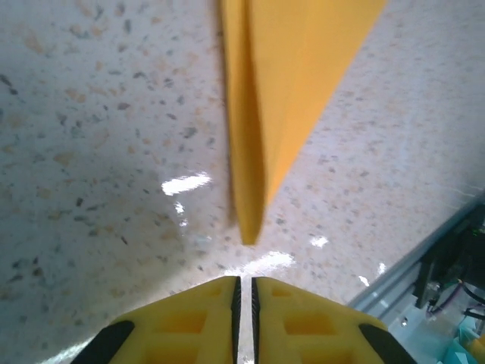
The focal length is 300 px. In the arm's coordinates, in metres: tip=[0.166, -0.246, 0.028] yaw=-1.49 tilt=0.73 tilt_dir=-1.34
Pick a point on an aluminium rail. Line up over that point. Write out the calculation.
Aluminium rail: pixel (410, 267)
Where the gripper would land: (207, 258)
Error right in the image ≈ 0.223 m
Error up in the image ≈ -0.114 m
Image right, in the arm's axes = (cos(yaw), sin(yaw)) = (cos(-1.49), sin(-1.49)) = (0.081, -0.997)
Image up, in the arm's axes = (-sin(yaw), cos(yaw)) = (0.997, 0.081)
Move = error right × image right + error up × image up = 0.223 × (0.081, -0.997) + (-0.114) × (0.997, 0.081) = (-0.096, -0.232) m
Target = tip + move = (0.166, -0.246) + (-0.096, -0.232) = (0.070, -0.478) m
Length of the move = √((-0.096)² + (-0.232)²) = 0.251 m
Lined up before moving (within 0.02 m)? 0.251 ≥ 0.02, so no
